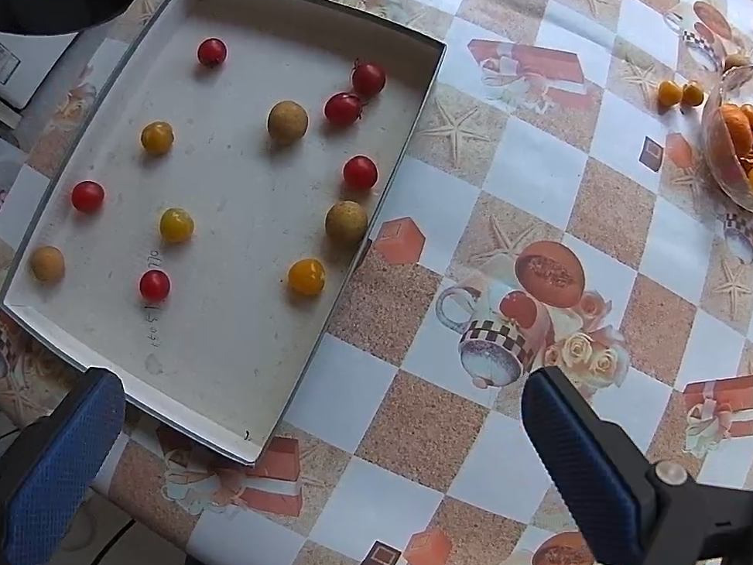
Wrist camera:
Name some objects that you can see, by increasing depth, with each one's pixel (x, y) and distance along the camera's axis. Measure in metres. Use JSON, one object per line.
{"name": "brown round fruit", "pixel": [346, 221], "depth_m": 0.282}
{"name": "red cherry tomato", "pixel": [155, 285], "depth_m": 0.286}
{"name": "red cherry tomato", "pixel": [518, 306], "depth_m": 0.288}
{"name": "red cherry tomato", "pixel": [360, 172], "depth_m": 0.293}
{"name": "brown round fruit", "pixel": [287, 121], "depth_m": 0.295}
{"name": "brown round fruit", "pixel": [669, 94], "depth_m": 0.296}
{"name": "red cherry tomato", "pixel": [342, 109], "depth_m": 0.302}
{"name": "red cherry tomato", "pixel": [87, 196], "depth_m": 0.302}
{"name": "red cherry tomato", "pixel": [368, 78], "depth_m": 0.306}
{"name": "red cherry tomato", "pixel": [212, 52], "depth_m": 0.319}

